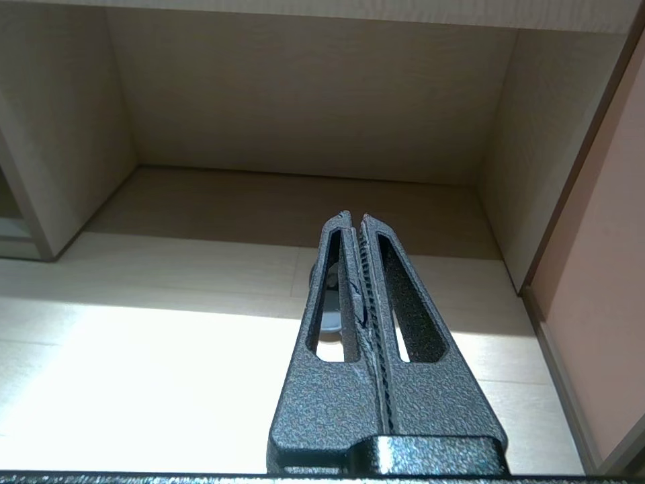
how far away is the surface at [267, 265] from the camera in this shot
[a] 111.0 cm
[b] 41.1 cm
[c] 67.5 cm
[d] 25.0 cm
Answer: a
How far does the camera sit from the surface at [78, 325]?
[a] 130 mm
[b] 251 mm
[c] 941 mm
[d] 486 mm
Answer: c
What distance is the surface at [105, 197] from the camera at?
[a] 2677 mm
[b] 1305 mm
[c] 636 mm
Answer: b
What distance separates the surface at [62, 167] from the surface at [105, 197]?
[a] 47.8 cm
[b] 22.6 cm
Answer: b
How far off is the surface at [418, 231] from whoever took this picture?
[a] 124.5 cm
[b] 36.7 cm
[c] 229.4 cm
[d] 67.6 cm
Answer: a
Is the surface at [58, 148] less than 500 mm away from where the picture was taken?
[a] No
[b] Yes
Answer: a
